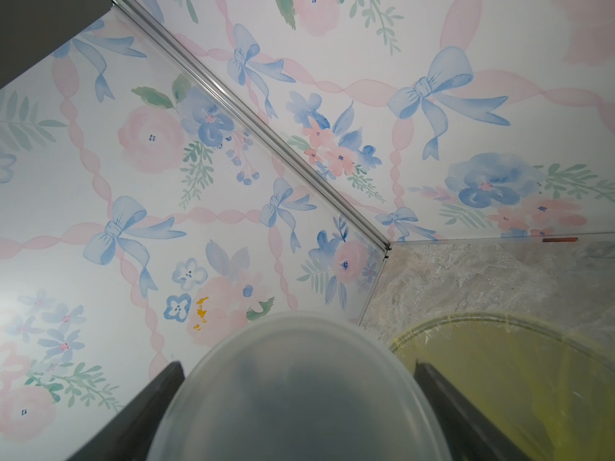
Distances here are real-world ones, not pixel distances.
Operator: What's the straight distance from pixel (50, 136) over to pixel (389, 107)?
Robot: About 25.7 inches.
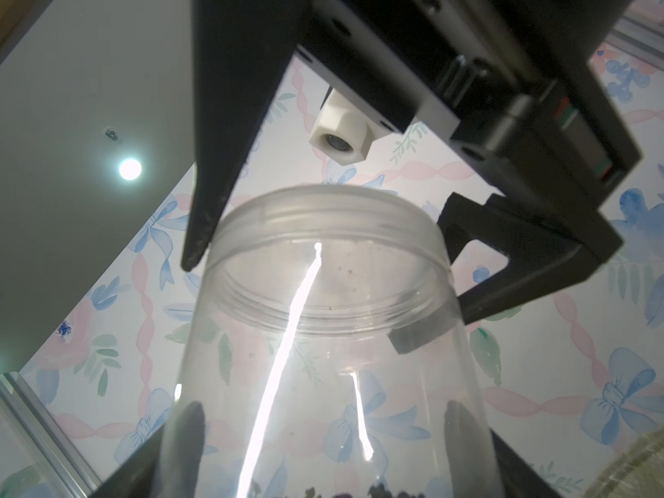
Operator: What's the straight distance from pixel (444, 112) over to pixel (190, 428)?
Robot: About 4.3 inches.
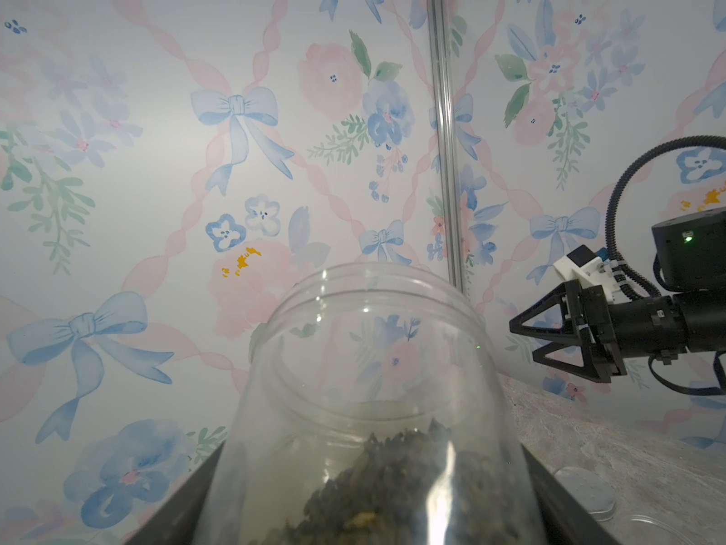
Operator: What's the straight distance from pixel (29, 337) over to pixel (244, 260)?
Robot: About 11.1 inches.
